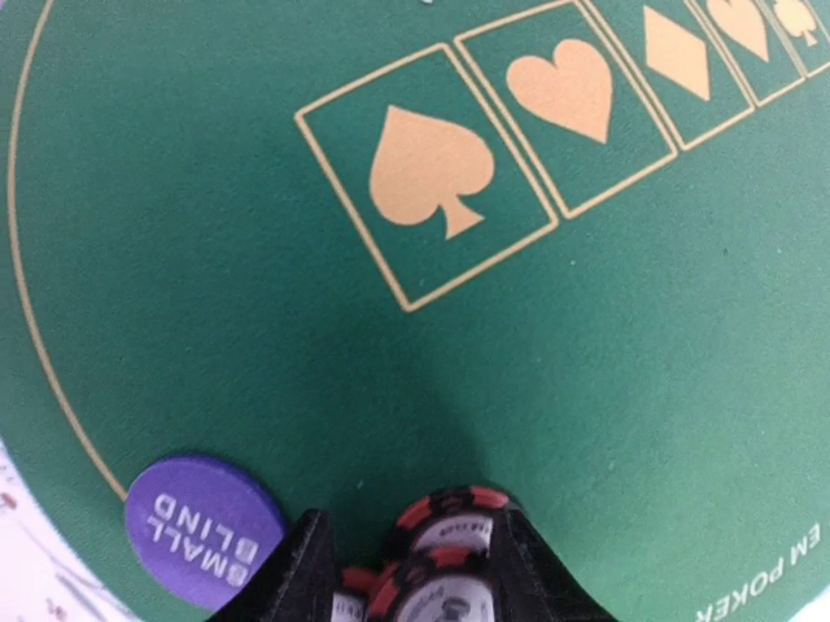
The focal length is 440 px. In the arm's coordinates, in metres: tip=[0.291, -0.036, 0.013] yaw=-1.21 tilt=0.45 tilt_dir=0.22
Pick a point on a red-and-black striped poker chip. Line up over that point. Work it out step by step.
Red-and-black striped poker chip: at (468, 499)
Where the gripper would land: (412, 528)
Error right in the image: about 0.014 m
Error up in the image: about 0.005 m
Image right, in the arm's axes = (cos(yaw), sin(yaw)) = (cos(-1.21), sin(-1.21)) = (0.353, -0.936)
Image up, in the arm's axes = (-sin(yaw), cos(yaw)) = (0.936, 0.353)
Move = error right * image right + error up * image up = 0.014 * (0.353, -0.936) + 0.005 * (0.936, 0.353) = (0.010, -0.011) m
New position = tip + move = (0.291, -0.036) + (0.010, -0.011) = (0.301, -0.047) m
Distance to move = sqrt(0.010^2 + (-0.011)^2) = 0.015 m
Already lined up (within 0.02 m)? 0.015 < 0.02, so yes
